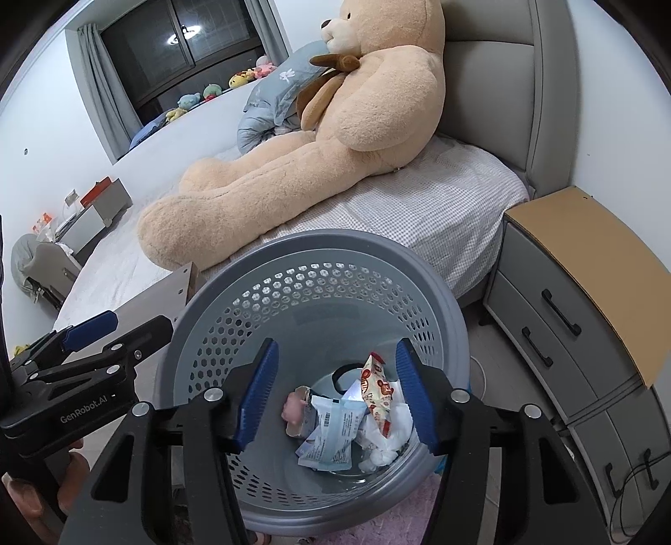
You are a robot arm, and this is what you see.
Query: how far is it the pink toy at <294, 409> to the grey perforated trash basket at <319, 243>
[A] 9.7 inches
[B] 5.9 inches
Result: [A]
Query: What's the z-distance of the red-and-cream snack wrapper at <375, 390> from the camera?
[A] 18.4 inches
[B] 8.9 inches
[C] 26.5 inches
[D] 12.8 inches
Result: [D]
Query: Out of the pale blue packet at <331, 436> and the pink toy at <294, 409>, which is closer in?
[A] the pale blue packet
[B] the pink toy
Result: [A]
Query: Estimate the distance that separates the red-and-cream snack wrapper at <375, 390> and the spot at pixel <380, 241>.
[A] 8.2 inches
[B] 4.7 inches
Result: [A]
Query: Say which is more distant from the camera: the grey perforated trash basket at <319, 243> or the spot at pixel <524, 216>.
[A] the spot at pixel <524, 216>
[B] the grey perforated trash basket at <319, 243>
Result: [A]
Query: How far does the spot at pixel <269, 285> sit from the pale blue packet at <331, 436>?
[A] 8.1 inches
[B] 15.5 inches
Result: [A]
Query: How far into the scene is the spot at pixel <405, 132>, counting from the camera?
[A] 46.7 inches
[B] 27.3 inches
[C] 16.0 inches
Result: [C]
